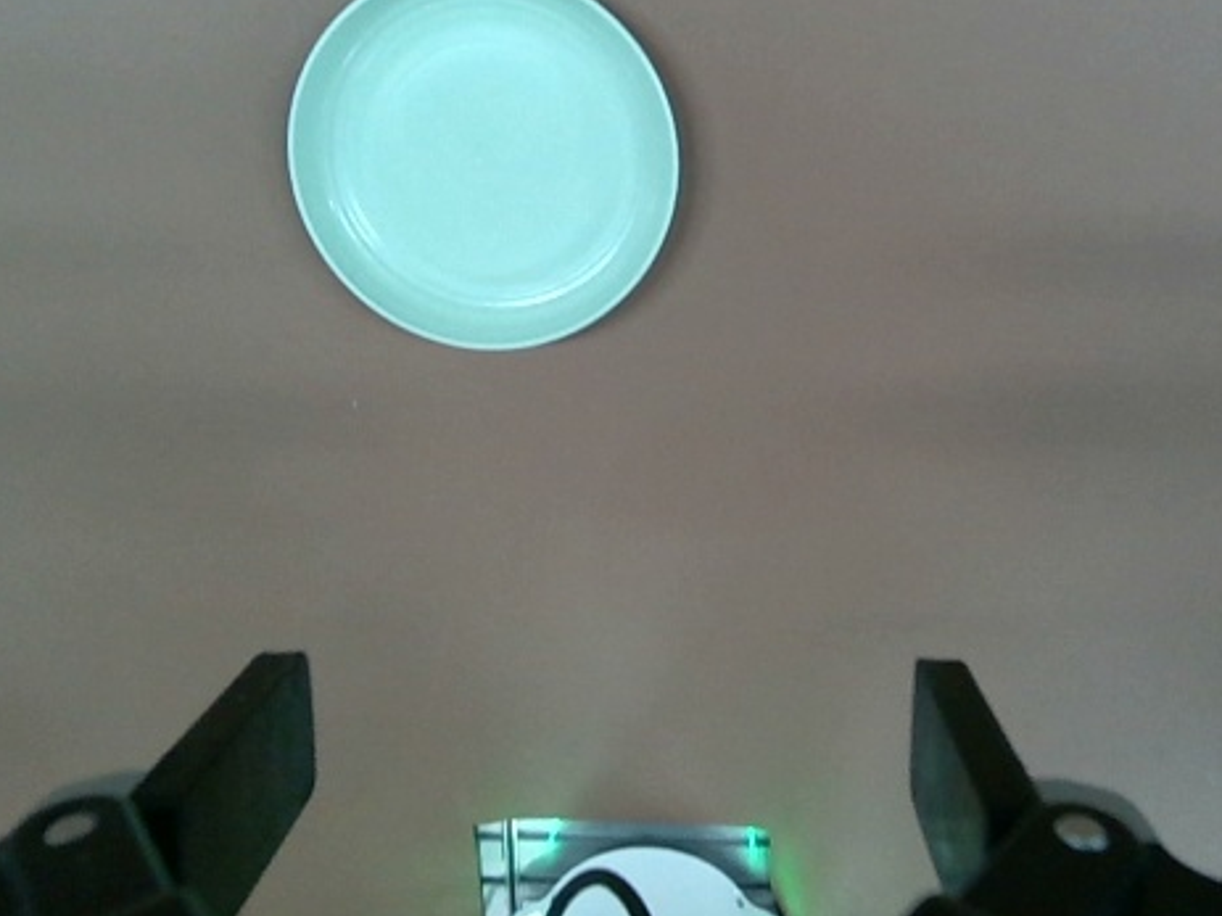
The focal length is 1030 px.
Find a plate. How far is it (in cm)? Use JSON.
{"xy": [481, 154], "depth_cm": 53.6}
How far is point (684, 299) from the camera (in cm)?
56.4
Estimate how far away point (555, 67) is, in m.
0.52
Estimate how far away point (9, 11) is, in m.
0.52
